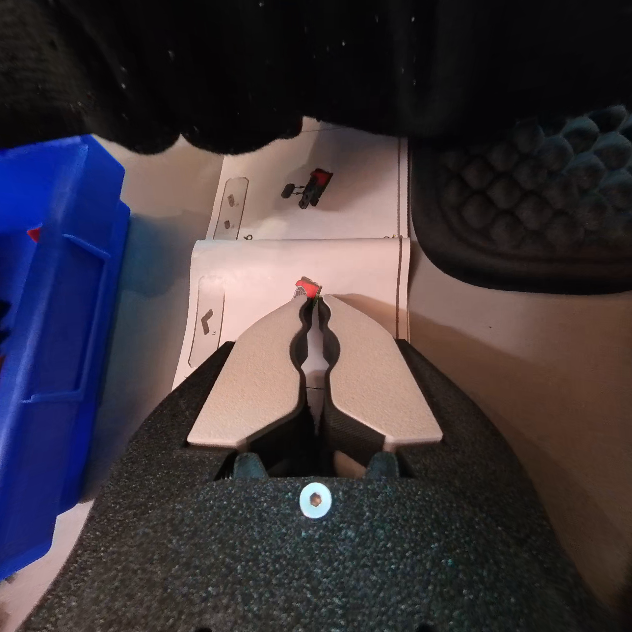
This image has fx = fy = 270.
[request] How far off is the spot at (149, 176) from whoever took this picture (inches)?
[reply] ~8.0 inches.
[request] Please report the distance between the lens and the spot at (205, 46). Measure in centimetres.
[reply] ~9.0 centimetres.
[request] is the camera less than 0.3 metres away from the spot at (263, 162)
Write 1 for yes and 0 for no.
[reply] 1
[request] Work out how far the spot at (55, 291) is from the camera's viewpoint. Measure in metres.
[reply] ~0.126 metres.
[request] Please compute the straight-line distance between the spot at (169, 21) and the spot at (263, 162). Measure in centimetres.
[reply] ~10.7 centimetres.
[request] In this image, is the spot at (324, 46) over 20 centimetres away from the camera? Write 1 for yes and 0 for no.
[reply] 0
